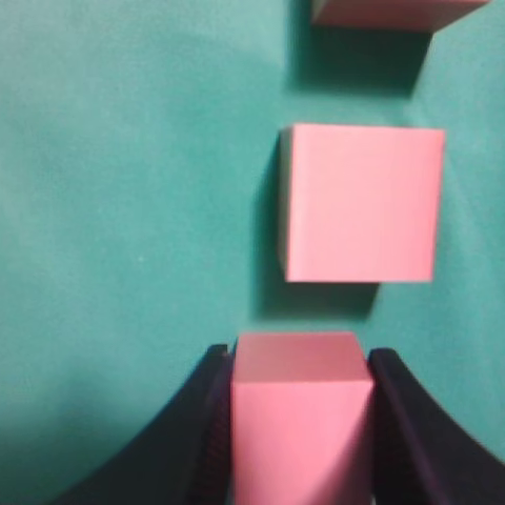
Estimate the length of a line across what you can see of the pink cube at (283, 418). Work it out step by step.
Physical size ≈ 2.8 cm
Opposite edges: (231, 418), (370, 418)
Size in pixels = 370 - 231 = 139 px
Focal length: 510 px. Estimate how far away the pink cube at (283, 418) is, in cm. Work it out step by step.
Distance = focal length × physical size / size in pixels = 510 × 2.8 / 139 = 10.3 cm
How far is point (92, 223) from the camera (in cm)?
12.2
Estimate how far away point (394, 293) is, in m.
0.13
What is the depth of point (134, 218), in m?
0.12
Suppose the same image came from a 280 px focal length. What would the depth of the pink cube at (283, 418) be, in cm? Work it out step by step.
Distance = focal length × physical size / size in pixels = 280 × 2.8 / 139 = 5.6 cm
